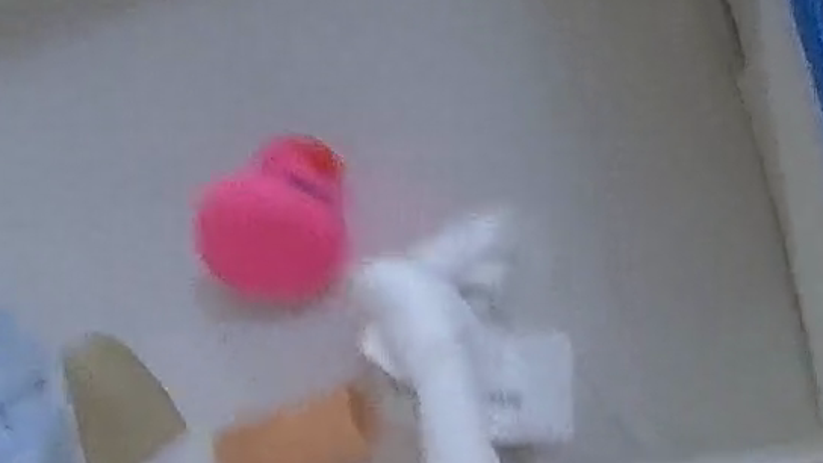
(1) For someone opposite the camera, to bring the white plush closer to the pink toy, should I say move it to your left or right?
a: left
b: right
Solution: b: right
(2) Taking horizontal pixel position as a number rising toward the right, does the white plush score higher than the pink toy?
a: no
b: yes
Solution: b: yes
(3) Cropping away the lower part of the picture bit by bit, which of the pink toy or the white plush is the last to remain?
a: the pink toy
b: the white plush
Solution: a: the pink toy
